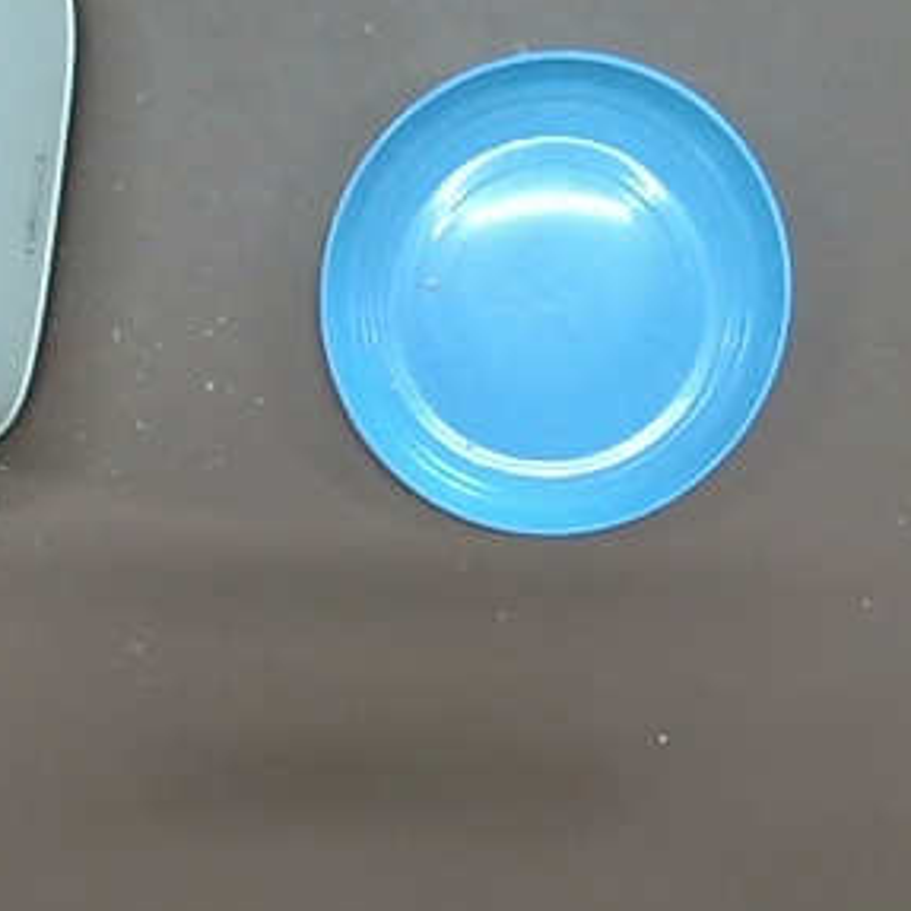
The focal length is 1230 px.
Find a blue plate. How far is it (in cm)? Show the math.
Location: (557, 274)
Endpoints: (555, 55), (555, 534)
Size in pixels = 534 - 55 = 479 px
Physical size ≈ 19.7 cm
Distance = focal length × physical size / size in pixels = 1230 × 19.7 / 479 = 50.6 cm
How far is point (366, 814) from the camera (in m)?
0.610
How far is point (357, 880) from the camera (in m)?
0.620
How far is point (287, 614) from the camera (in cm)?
58.2
